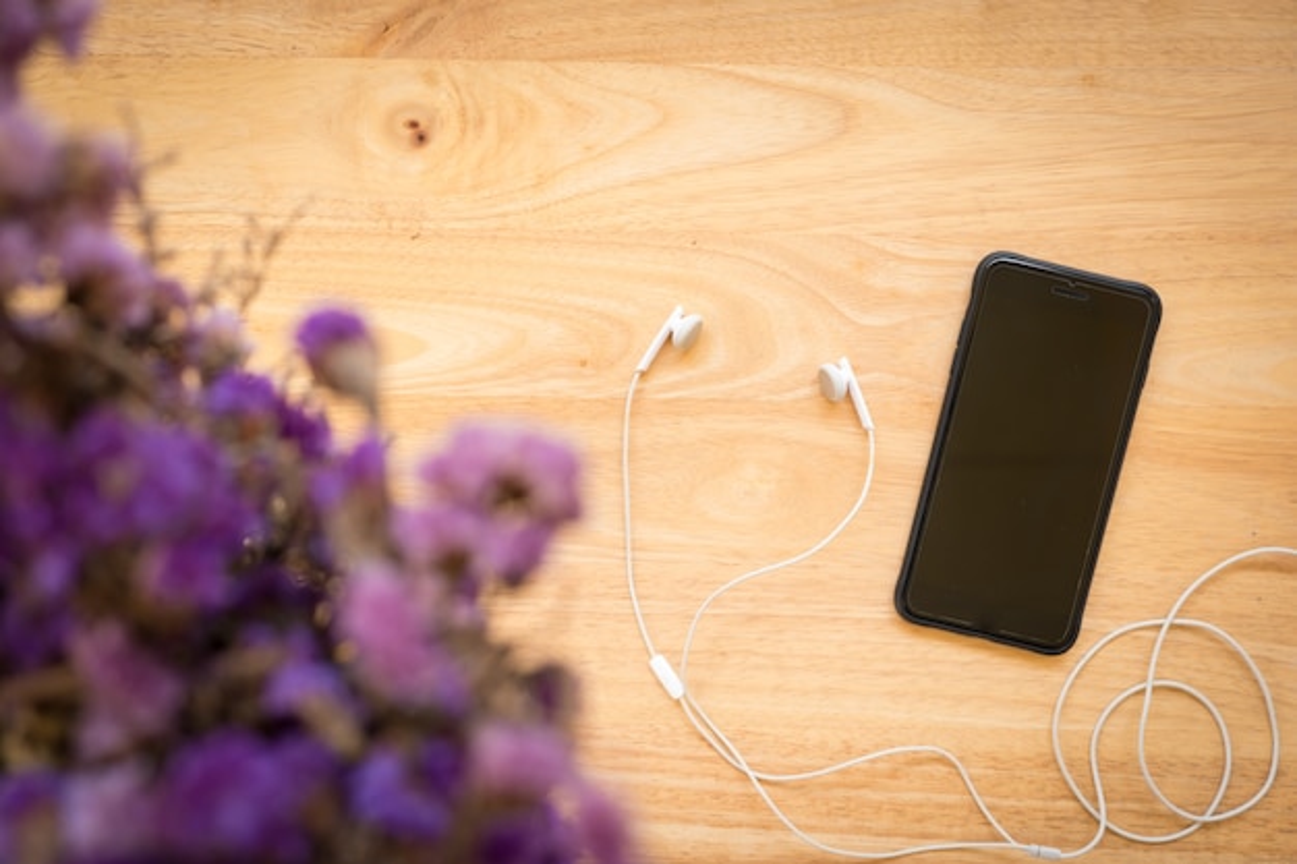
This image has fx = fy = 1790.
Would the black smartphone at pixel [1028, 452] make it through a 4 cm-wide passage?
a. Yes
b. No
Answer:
b.
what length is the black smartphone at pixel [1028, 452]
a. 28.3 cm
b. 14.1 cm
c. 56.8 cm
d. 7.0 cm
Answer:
b.
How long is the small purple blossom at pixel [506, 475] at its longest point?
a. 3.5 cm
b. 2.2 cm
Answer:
a.
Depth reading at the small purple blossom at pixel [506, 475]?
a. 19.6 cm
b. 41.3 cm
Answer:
b.
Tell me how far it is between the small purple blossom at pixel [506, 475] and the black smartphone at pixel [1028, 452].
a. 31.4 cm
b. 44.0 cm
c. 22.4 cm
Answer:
a.
